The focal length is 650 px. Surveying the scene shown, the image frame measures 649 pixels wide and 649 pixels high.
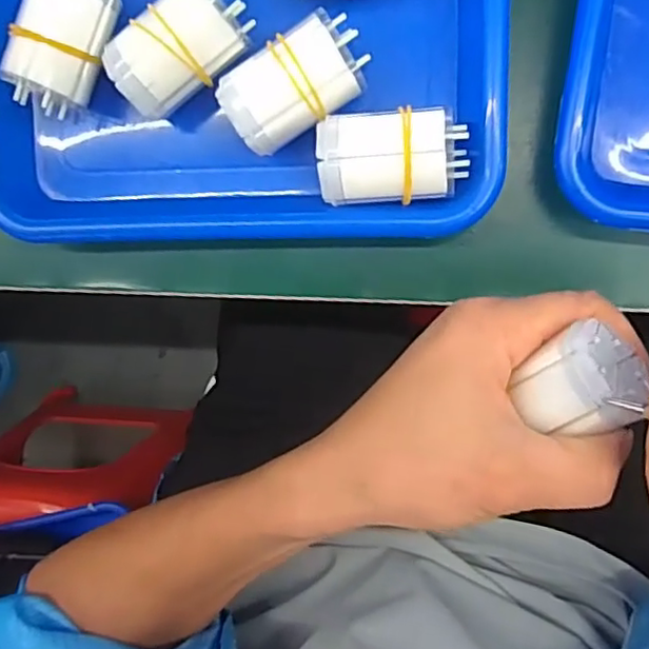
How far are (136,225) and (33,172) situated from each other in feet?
0.22

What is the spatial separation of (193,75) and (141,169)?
6.0 centimetres

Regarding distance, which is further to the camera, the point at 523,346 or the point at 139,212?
the point at 139,212

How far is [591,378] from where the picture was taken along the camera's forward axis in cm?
21.2

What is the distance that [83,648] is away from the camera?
1.036ft

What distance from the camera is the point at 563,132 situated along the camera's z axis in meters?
0.28

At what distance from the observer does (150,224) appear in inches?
12.21

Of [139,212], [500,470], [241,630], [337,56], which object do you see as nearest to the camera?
[500,470]

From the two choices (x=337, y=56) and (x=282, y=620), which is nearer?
(x=337, y=56)

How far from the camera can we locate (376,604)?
1.211 feet

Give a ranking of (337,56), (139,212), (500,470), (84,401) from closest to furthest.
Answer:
1. (500,470)
2. (337,56)
3. (139,212)
4. (84,401)

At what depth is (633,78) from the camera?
0.961 feet

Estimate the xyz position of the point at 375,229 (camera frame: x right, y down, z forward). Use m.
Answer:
(0.023, -0.044, 0.295)

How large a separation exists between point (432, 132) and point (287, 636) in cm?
32.2

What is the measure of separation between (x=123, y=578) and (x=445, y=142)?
25.5 centimetres

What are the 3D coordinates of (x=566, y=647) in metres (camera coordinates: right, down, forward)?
(0.149, 0.199, 0.399)

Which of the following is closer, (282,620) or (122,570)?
(122,570)

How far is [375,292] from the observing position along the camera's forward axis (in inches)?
12.47

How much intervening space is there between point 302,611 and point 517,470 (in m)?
0.26

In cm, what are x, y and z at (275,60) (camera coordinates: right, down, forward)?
(-2.0, -11.0, 27.0)

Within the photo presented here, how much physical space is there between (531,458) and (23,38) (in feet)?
0.89

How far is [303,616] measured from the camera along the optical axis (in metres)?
0.42

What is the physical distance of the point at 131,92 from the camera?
0.927ft
